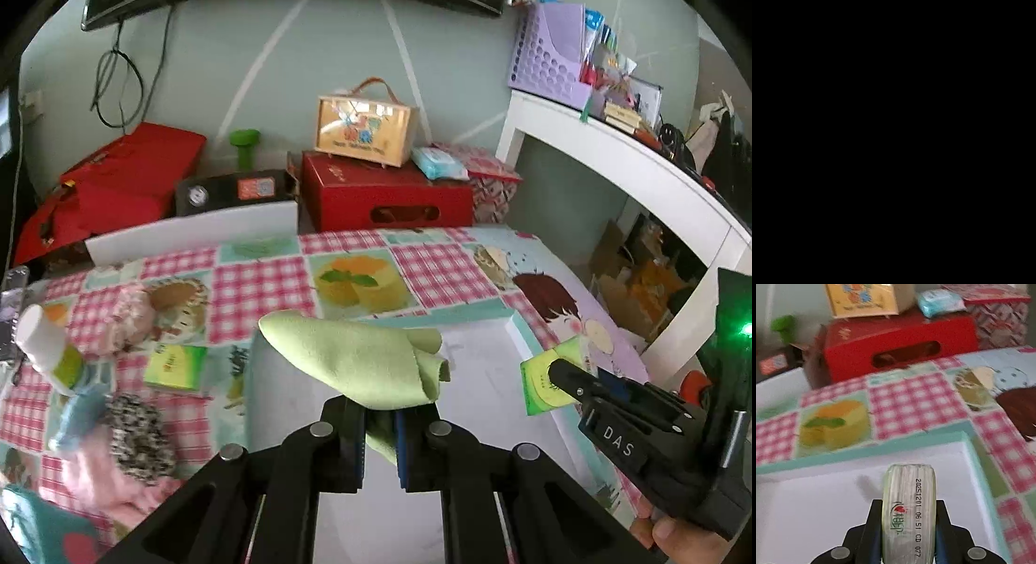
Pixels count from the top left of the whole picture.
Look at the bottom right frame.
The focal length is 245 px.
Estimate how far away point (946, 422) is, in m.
0.306
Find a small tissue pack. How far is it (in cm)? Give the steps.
Position in the image: (909, 515)
Edges: (881, 516), (935, 517)
Apparent span = √((935 − 881)² + (517 − 516)²) = 54 px
Physical span ≈ 2.3 cm
Depth = focal length × physical span ÷ apparent span = 245 × 2.3 ÷ 54 = 10.4 cm
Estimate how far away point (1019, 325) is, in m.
0.549
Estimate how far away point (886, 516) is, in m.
0.099
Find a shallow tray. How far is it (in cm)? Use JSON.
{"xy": [970, 456], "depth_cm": 24.3}
